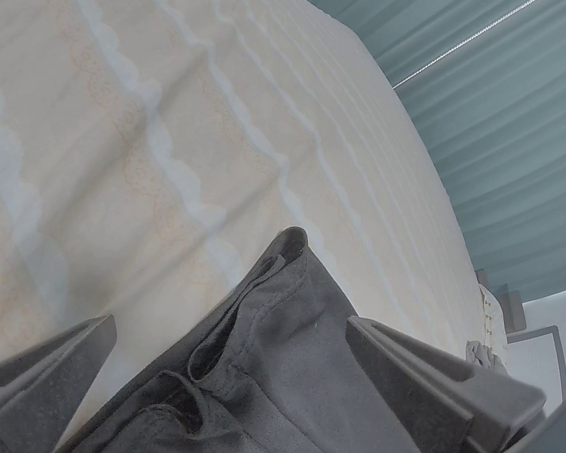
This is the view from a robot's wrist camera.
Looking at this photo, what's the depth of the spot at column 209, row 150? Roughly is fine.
14 cm
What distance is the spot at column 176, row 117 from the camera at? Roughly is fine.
13 cm
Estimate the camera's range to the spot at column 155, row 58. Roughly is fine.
13 cm
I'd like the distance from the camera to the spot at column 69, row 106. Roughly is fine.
8 cm
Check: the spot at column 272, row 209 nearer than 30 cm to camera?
yes
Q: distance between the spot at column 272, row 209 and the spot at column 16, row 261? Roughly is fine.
14 cm
